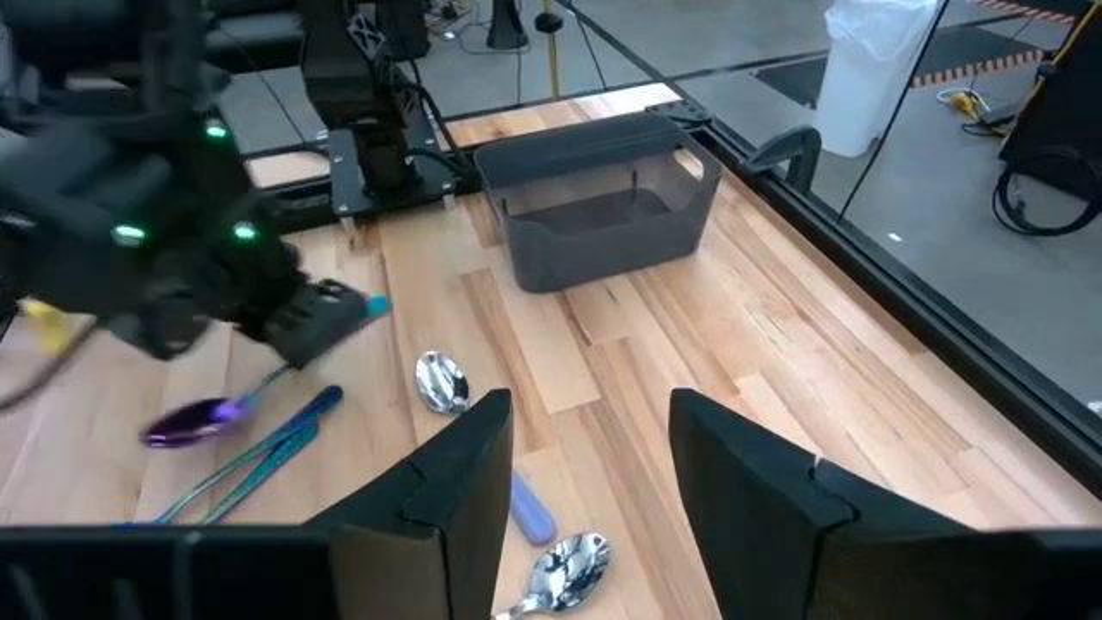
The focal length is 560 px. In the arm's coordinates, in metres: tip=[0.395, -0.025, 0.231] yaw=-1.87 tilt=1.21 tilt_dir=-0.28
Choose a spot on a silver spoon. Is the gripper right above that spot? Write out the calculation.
Silver spoon: at (569, 569)
Spot straight below the gripper: below the image
Offset right in the image ≈ -0.012 m
Offset up in the image ≈ 0.066 m
Image right, in the arm's axes = (cos(yaw), sin(yaw)) = (cos(-1.87), sin(-1.87)) = (-0.295, -0.956)
Image up, in the arm's axes = (-sin(yaw), cos(yaw)) = (0.956, -0.295)
Move = offset right · image right + offset up · image up = -0.012 · (-0.295, -0.956) + 0.066 · (0.956, -0.295) = (0.067, -0.008) m
New position = tip + move = (0.395, -0.025) + (0.067, -0.008) = (0.462, -0.033) m
Length of the move = √(0.067² + (-0.008)²) = 0.067 m
Lined up (within 0.02 m)? 0.067 ≥ 0.02, so no
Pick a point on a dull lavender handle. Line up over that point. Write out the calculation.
Dull lavender handle: at (534, 517)
Spot straight below the gripper: below the image
Offset right in the image ≈ -0.033 m
Offset up in the image ≈ 0.103 m
Image right, in the arm's axes = (cos(yaw), sin(yaw)) = (cos(-1.87), sin(-1.87)) = (-0.295, -0.956)
Image up, in the arm's axes = (-sin(yaw), cos(yaw)) = (0.956, -0.295)
Move = offset right · image right + offset up · image up = -0.033 · (-0.295, -0.956) + 0.103 · (0.956, -0.295) = (0.108, 0.001) m
New position = tip + move = (0.395, -0.025) + (0.108, 0.001) = (0.503, -0.024) m
Length of the move = √(0.108² + 0.001²) = 0.108 m
Already lined up (within 0.02 m)? 0.108 ≥ 0.02, so no
